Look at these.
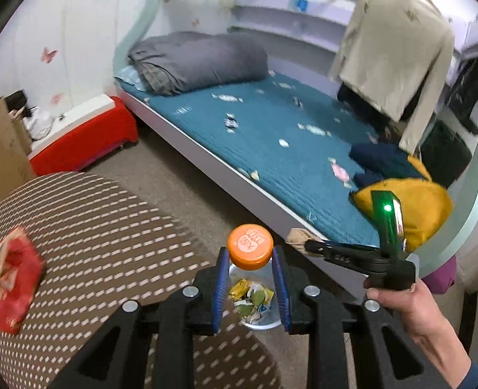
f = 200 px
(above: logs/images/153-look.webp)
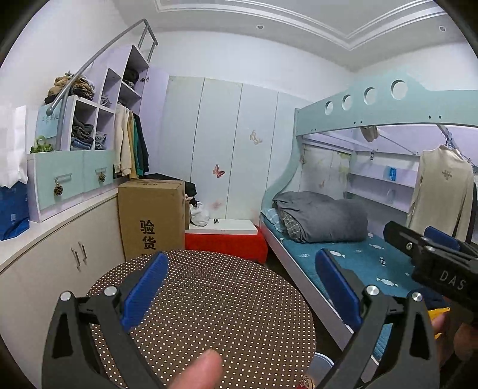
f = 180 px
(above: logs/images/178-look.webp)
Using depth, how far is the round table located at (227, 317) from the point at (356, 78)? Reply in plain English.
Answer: Estimated: 317.0 centimeters.
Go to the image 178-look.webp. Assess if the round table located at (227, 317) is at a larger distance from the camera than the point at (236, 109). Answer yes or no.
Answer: No.
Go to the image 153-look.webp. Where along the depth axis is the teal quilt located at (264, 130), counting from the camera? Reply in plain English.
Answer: I'd estimate 82.4 centimeters.
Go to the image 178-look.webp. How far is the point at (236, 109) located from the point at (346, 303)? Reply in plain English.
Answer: They're about 192.2 centimeters apart.
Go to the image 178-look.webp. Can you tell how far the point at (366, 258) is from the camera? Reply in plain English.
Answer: Maybe 116.0 centimeters.
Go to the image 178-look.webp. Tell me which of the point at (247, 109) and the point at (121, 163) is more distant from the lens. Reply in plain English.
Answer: It's the point at (247, 109).
